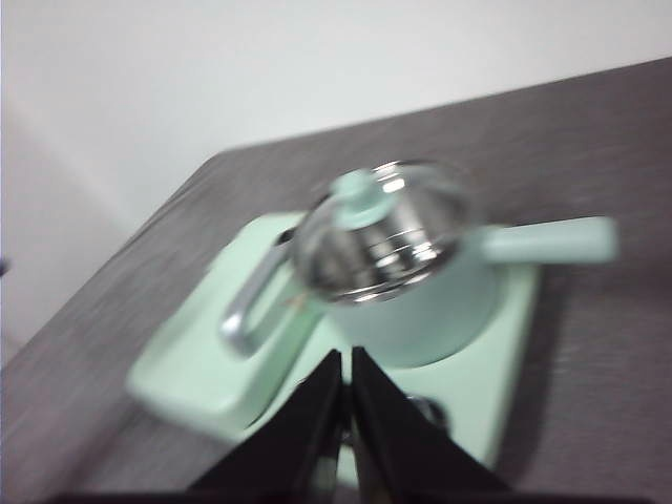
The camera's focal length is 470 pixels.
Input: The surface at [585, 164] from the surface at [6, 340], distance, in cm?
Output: around 154.3 cm
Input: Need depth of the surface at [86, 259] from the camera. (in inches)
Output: around 60.4 in
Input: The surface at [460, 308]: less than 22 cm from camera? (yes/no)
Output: no
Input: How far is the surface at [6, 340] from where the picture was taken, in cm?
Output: around 137.1 cm
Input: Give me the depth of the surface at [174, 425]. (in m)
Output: around 0.515 m
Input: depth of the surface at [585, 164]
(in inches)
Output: around 21.1 in
